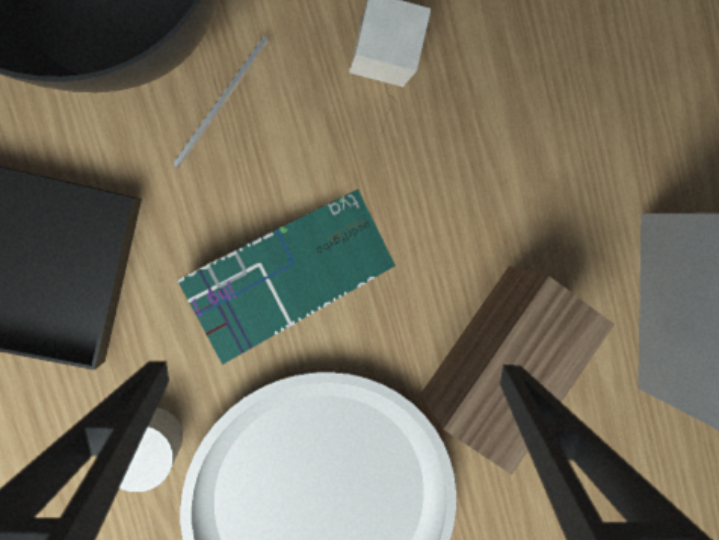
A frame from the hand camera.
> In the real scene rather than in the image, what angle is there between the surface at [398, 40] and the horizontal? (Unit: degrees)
0 deg
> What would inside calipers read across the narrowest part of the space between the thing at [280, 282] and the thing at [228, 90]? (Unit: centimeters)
4.7 centimetres
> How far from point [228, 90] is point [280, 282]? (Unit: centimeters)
9.5 centimetres
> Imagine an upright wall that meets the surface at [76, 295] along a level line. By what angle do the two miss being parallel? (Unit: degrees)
90 deg
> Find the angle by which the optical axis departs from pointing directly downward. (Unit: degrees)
10 deg
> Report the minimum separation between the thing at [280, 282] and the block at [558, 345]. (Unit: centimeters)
4.9 centimetres
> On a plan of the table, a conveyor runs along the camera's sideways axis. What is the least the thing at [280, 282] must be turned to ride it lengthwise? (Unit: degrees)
26 deg
